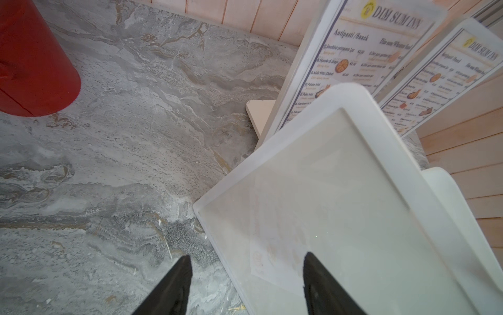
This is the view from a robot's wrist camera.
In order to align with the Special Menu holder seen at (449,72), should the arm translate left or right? right
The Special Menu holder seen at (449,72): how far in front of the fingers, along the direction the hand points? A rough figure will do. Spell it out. ten inches
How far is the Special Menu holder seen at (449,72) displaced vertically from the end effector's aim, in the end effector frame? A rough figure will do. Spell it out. three inches up
